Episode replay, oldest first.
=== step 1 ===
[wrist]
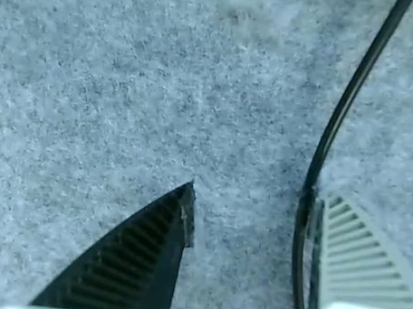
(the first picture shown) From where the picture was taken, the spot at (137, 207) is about 0.141 m away.
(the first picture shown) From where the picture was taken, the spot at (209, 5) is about 0.121 m away.
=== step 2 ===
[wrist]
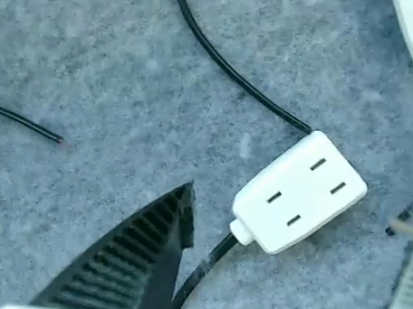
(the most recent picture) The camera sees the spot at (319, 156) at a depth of 0.154 m.
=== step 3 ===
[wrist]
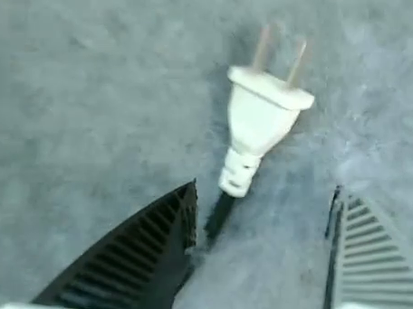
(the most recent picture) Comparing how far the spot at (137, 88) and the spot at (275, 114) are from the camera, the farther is the spot at (137, 88).
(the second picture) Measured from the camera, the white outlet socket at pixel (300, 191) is 0.157 m away.
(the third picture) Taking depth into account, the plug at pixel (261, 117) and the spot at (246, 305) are 0.069 m apart.
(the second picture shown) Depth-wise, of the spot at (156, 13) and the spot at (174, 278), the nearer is the spot at (174, 278).
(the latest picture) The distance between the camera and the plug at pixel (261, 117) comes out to 0.125 m.
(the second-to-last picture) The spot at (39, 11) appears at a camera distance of 0.190 m.
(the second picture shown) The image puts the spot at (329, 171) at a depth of 0.154 m.
